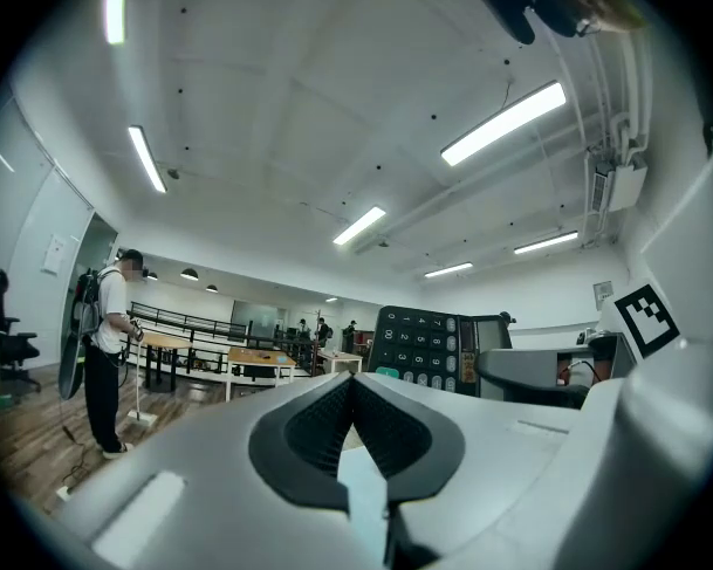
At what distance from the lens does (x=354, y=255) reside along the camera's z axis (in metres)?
4.721

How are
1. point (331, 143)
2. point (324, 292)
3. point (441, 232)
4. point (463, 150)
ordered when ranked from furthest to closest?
point (324, 292)
point (441, 232)
point (331, 143)
point (463, 150)

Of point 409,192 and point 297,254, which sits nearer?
point 409,192

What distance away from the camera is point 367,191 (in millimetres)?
2794

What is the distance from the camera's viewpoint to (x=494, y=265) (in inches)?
152.25

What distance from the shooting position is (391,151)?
80.57 inches

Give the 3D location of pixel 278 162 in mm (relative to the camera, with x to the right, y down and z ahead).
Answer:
(-1197, -1907, 2267)

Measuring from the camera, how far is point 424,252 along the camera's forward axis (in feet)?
13.860

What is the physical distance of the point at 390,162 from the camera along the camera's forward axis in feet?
7.256

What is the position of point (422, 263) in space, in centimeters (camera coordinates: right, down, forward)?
(185.5, -59.8, 482.8)

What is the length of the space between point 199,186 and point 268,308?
14.569ft

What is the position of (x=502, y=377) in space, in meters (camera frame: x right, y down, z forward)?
(0.118, 0.074, 0.109)

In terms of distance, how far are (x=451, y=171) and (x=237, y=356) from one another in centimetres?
413.2

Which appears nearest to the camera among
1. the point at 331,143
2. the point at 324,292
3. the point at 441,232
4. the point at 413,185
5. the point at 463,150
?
the point at 463,150

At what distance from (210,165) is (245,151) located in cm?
81.7

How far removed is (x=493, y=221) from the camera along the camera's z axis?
278.6 cm

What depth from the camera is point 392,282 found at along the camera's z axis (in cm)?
537.2

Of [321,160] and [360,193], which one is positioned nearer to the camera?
[321,160]

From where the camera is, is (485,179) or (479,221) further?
(479,221)

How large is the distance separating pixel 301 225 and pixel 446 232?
3.169m

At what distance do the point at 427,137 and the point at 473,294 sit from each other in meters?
4.199

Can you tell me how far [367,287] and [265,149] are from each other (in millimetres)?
3814

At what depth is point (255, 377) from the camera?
3.087m
